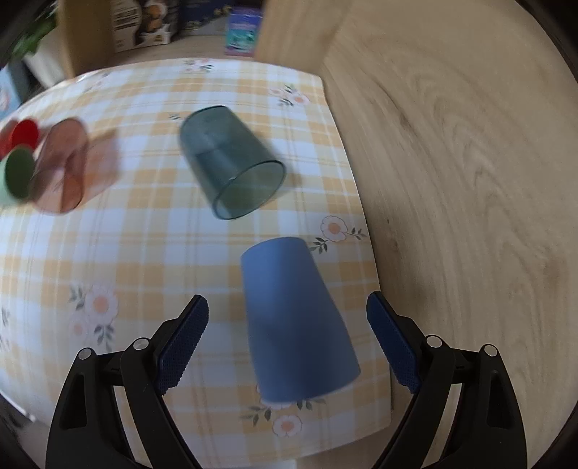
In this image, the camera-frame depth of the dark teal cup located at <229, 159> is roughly 15 cm.
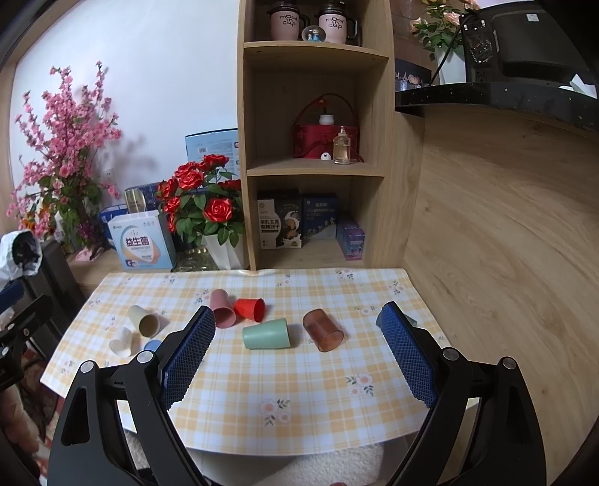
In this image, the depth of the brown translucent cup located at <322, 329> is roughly 50 cm.
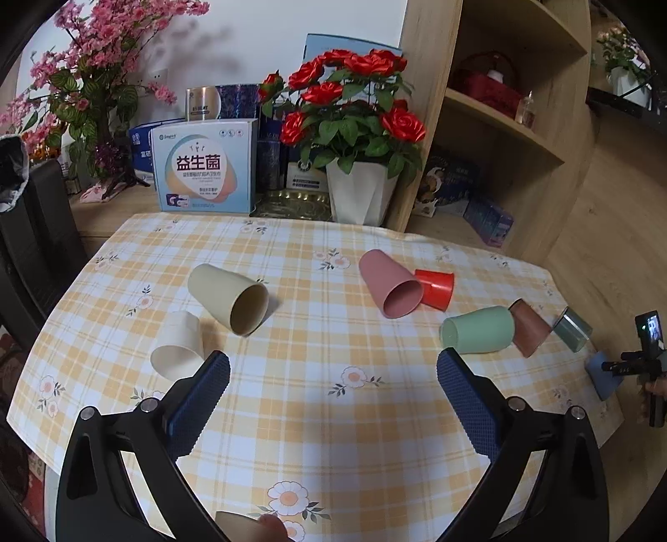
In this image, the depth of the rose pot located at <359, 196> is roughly 52 cm.
